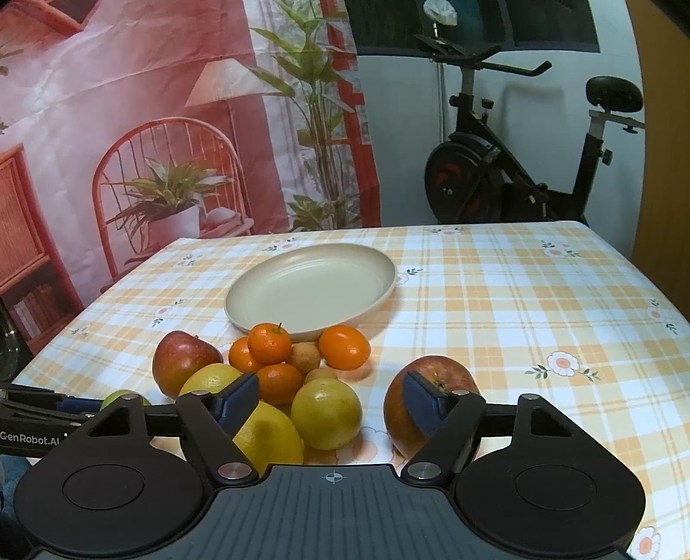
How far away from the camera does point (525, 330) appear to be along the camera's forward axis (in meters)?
0.258

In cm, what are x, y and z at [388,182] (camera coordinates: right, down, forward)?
(29.7, -60.3, 154.2)

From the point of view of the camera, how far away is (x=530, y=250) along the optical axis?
0.384m

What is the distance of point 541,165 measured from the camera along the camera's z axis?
1.097 meters

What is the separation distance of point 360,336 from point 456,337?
9.1cm

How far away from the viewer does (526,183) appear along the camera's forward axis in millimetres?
823

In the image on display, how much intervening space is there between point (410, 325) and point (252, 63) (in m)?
0.834

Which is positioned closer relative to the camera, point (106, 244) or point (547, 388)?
point (547, 388)

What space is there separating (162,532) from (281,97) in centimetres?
98.6

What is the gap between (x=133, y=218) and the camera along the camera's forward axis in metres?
0.668

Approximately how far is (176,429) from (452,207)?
1508mm

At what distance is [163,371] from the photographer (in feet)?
0.755

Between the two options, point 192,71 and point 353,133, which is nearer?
point 192,71

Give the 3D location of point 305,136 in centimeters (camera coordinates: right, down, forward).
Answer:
(-7.4, -50.1, 88.7)

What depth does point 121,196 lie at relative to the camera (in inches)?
24.71

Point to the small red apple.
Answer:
(396, 408)

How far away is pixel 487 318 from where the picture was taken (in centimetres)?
28.5

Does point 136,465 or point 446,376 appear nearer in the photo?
point 136,465
